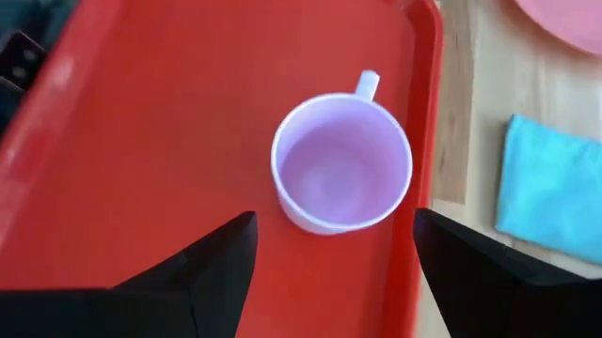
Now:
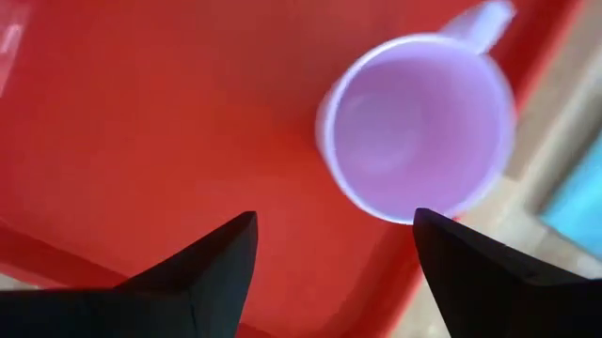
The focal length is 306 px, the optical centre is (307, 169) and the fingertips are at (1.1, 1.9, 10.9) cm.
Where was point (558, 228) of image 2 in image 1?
[514, 233]
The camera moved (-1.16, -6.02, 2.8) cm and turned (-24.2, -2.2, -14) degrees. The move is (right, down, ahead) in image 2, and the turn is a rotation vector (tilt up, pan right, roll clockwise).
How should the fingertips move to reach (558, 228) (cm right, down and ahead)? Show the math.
In image 1: (514, 233)
Lens distortion: small
With the camera's turn undone = (514, 233) rotated by (24.2, 2.2, 14) degrees = (519, 153)
Disparity in y = 153 - 228 = -75 px
Pixels from centre = 153 - 169 = -16 px
Depth = (focal length * move down - pixels from centre * move ahead) / disparity = (306 * (-6.02) - (-16) * 2.8) / (-75) = (-1842.12 - (-44.8)) / (-75) = -1797.32 / (-75) = 24.0 cm
Right of the camera: about 19.9 cm
Down from the camera: about 4.7 cm
From the fingertips = (right, down, depth) - fingertips = (19.9, 4.7, 24.0) - (1.1, 1.9, 10.9) = (18.8, 2.8, 13.1) cm
Would the fingertips close on that exact spot? no
